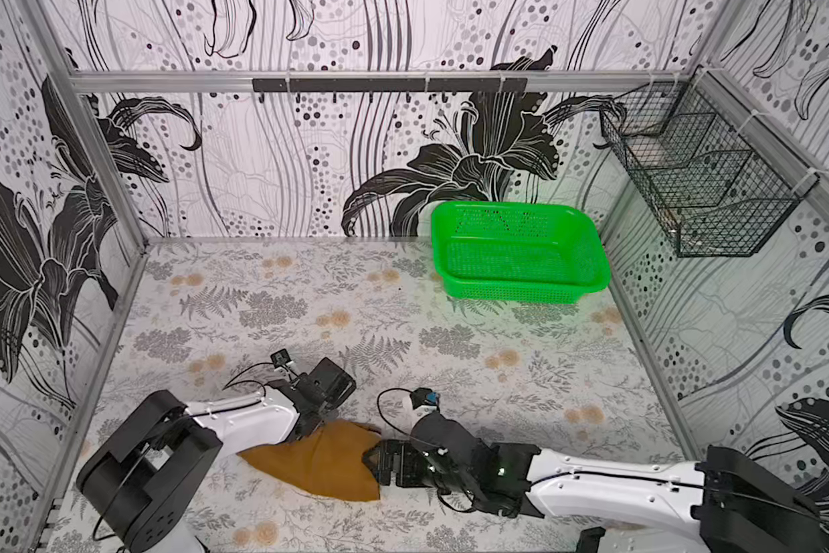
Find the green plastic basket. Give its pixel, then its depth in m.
(506, 251), 1.214 m
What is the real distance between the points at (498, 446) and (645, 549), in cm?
19.5
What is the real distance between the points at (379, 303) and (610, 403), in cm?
50.6
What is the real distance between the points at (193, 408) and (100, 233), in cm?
74.5
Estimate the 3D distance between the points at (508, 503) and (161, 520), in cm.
39.4
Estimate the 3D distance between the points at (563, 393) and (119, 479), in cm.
81.6
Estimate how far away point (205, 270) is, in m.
1.178
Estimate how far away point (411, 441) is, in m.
0.656
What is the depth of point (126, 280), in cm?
123.0
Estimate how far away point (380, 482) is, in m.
0.723
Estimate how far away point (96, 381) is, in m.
1.048
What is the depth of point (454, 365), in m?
1.013
